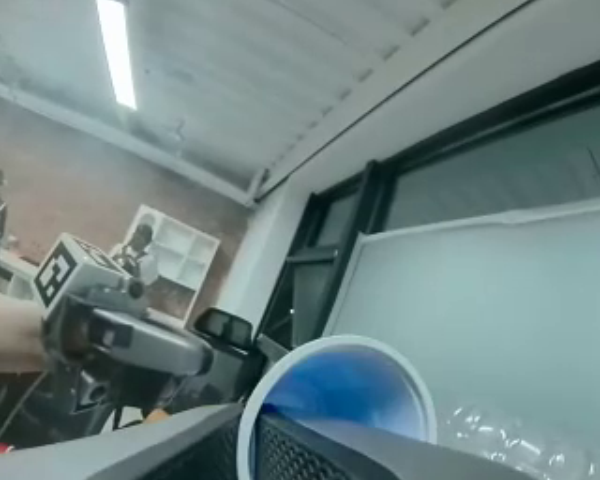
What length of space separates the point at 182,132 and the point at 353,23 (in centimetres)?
214.9

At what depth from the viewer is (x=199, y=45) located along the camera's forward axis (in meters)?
1.70

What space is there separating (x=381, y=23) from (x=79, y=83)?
9.337 feet

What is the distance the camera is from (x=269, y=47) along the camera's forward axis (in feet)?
5.31

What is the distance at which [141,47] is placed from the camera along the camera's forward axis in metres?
1.77

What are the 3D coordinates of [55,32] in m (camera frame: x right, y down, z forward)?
(-1.972, -1.825, 1.589)

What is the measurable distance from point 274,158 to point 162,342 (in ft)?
9.30

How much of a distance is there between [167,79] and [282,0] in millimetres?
1287

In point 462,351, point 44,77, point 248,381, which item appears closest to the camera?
point 462,351

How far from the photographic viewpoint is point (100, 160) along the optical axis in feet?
8.81

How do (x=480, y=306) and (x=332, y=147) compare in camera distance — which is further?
(x=332, y=147)

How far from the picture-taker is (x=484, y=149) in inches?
49.01

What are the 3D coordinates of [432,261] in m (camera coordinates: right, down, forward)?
(0.591, 0.090, 1.227)

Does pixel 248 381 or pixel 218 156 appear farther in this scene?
pixel 218 156

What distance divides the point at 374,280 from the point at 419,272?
30.2cm

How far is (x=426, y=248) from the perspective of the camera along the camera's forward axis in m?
1.29

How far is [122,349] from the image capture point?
187 mm

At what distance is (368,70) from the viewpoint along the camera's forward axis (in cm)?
158.7

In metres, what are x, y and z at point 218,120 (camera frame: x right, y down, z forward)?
(-0.739, -1.127, 2.494)

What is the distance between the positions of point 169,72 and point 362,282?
216.5cm

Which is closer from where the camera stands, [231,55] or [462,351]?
[462,351]

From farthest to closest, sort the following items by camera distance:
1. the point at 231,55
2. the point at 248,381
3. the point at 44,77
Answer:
the point at 44,77 > the point at 231,55 > the point at 248,381

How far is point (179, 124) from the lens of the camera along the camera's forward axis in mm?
2696
